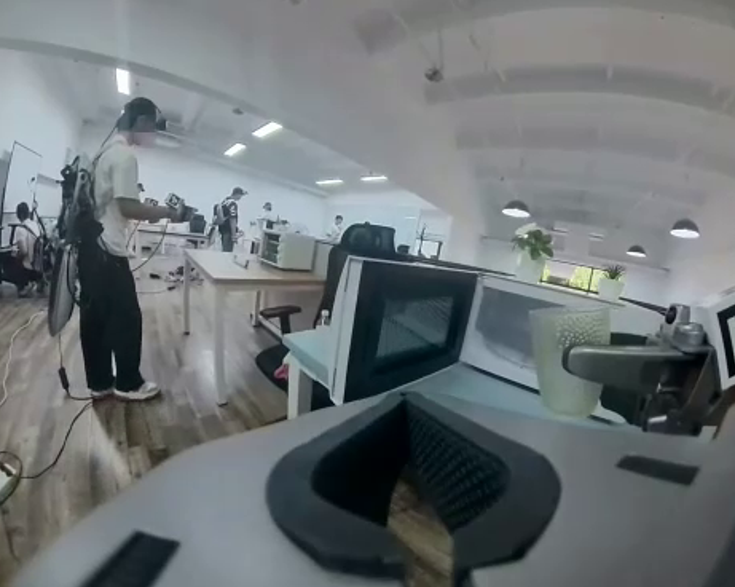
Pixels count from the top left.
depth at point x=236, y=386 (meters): 1.5
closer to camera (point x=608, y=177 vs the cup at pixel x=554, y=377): cup at pixel x=554, y=377
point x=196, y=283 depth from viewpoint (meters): 3.5
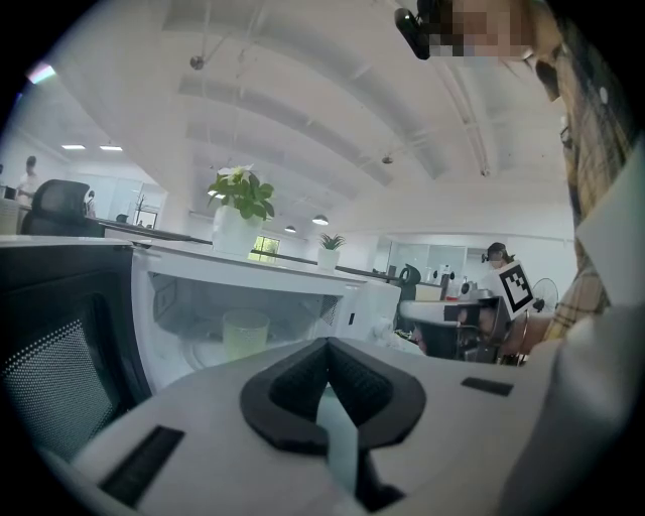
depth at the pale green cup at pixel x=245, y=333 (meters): 0.2
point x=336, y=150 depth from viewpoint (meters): 3.0
